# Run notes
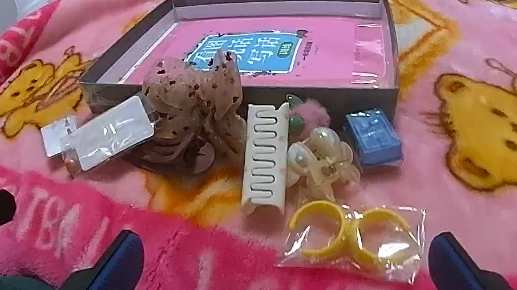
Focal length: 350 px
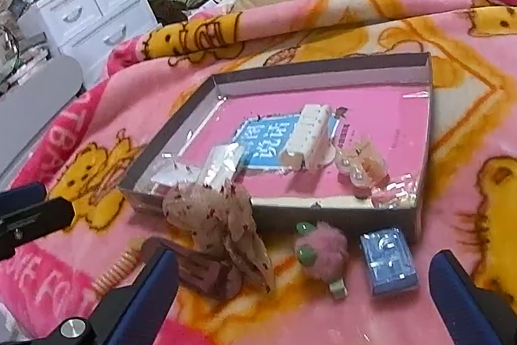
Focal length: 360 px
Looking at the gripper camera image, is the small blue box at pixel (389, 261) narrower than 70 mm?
yep

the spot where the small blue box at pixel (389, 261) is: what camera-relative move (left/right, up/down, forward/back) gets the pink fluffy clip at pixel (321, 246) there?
right: 43 mm / down: 7 mm / back: 19 mm

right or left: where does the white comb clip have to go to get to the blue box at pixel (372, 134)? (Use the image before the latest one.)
right

